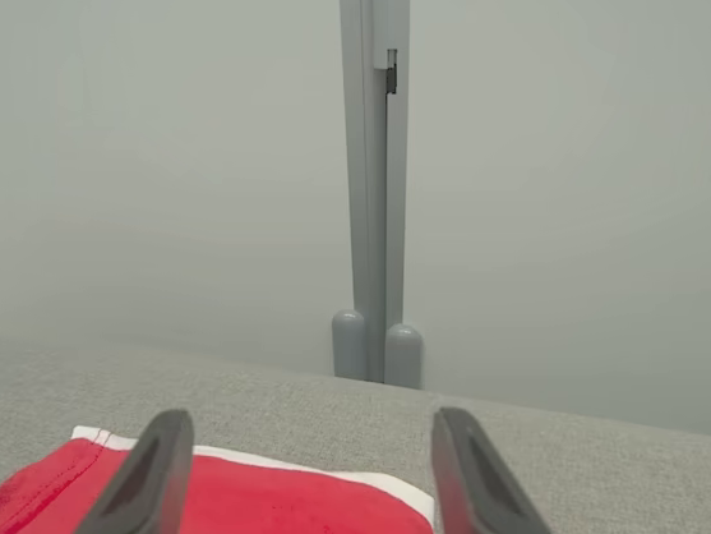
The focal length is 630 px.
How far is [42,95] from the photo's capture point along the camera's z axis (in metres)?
0.696

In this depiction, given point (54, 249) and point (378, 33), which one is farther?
point (54, 249)

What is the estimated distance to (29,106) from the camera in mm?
707

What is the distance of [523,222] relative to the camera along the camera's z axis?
0.599 metres

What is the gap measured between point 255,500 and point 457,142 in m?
0.431

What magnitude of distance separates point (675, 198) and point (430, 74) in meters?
0.227

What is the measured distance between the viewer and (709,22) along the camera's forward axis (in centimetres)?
49.9

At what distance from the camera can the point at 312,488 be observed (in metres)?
0.226

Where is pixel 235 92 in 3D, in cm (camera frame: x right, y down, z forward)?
(-11.9, -16.7, 63.8)

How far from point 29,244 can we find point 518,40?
2.050ft

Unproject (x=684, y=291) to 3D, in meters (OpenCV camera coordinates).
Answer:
(0.288, 0.024, 0.582)

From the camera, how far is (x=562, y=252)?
600mm

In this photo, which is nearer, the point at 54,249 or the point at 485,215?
the point at 485,215

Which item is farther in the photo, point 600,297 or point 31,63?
point 31,63

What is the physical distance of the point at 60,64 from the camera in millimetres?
675

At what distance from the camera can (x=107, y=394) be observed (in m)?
0.364

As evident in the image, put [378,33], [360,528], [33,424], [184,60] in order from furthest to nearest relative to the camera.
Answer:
[184,60] > [378,33] > [33,424] > [360,528]

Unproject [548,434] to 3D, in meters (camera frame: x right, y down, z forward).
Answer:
(0.101, 0.089, 0.333)

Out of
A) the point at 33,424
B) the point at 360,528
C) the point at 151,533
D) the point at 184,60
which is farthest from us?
the point at 184,60

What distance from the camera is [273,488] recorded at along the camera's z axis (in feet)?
0.739

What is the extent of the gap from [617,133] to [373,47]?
216 mm

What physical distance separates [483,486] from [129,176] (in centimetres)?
69.5

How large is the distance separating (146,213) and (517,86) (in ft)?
1.377
